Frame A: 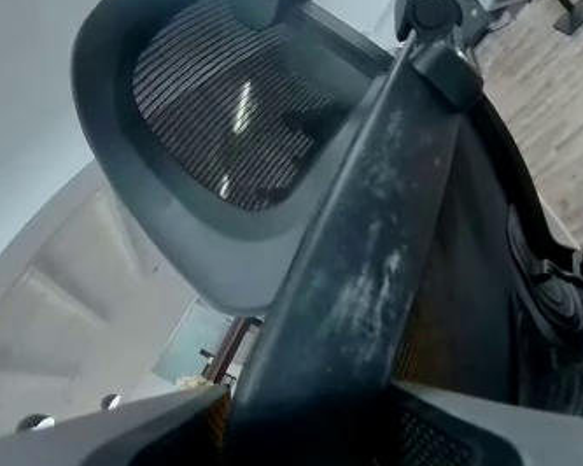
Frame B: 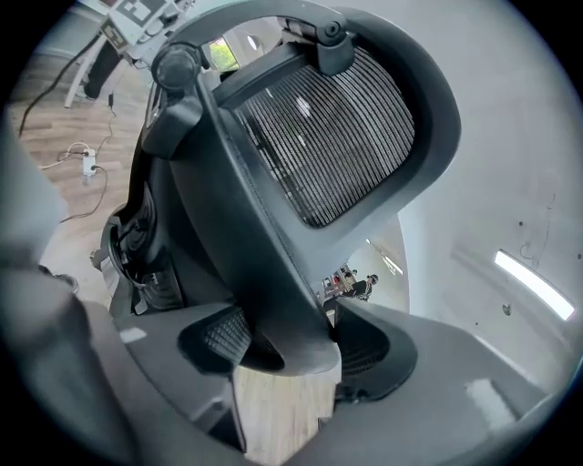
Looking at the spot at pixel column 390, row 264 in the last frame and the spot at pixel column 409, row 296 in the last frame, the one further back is the spot at pixel column 390, row 264 in the last frame.
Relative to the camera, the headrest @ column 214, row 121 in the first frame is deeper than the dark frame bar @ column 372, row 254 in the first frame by 3.3 cm.
